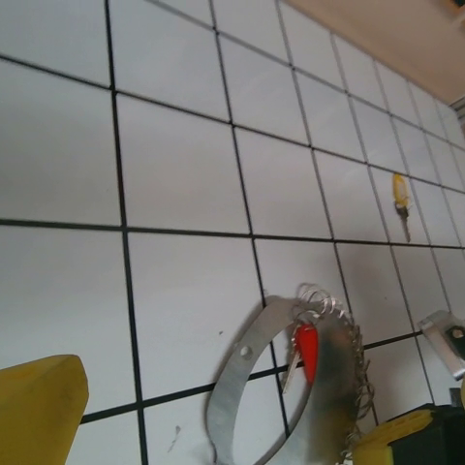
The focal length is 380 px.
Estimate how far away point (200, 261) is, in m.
0.26
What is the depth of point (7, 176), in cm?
19.8
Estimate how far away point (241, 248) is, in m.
0.29
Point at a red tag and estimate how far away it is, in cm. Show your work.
Pixel: (306, 338)
Edge pixels: (306, 325), (306, 379)
Size in pixels = 379 - 325 = 54 px
True size: about 4.0 cm
Depth = focal length * true size / size in pixels = 380 * 4.0 / 54 = 28.1 cm
